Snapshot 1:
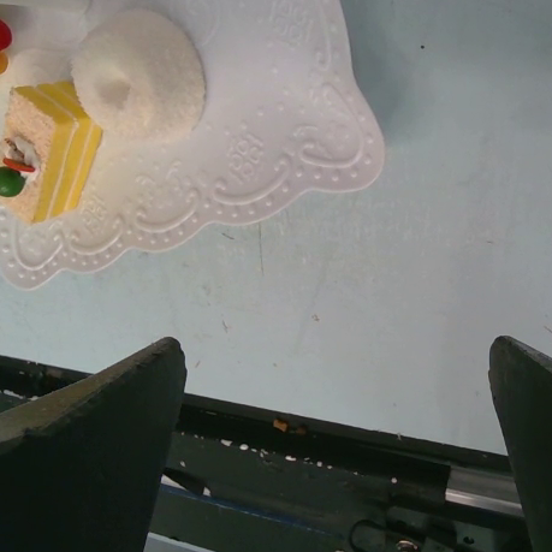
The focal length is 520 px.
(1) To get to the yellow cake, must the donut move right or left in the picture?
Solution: left
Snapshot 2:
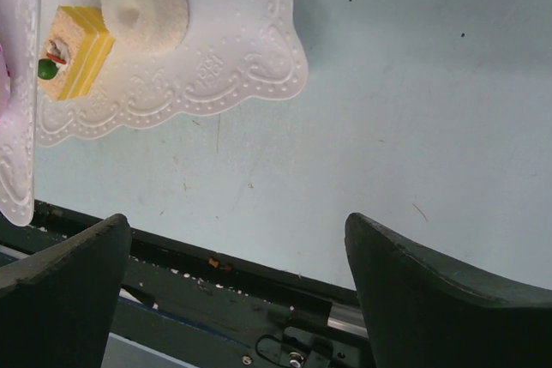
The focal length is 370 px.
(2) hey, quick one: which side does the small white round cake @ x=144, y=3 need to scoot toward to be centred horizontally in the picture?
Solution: right
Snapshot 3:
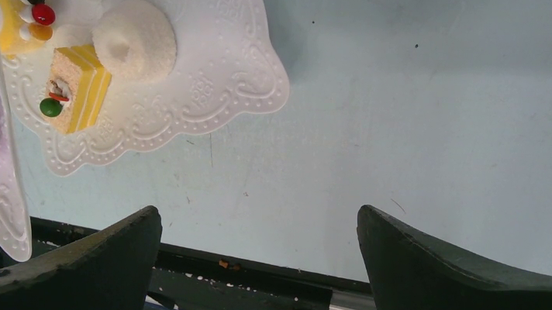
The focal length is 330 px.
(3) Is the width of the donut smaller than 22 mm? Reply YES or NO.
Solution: NO
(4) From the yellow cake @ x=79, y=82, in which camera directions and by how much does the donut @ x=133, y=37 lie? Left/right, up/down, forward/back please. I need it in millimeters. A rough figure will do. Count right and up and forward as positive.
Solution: [48, 23, -21]
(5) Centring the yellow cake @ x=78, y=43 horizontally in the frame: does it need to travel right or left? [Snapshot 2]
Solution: right
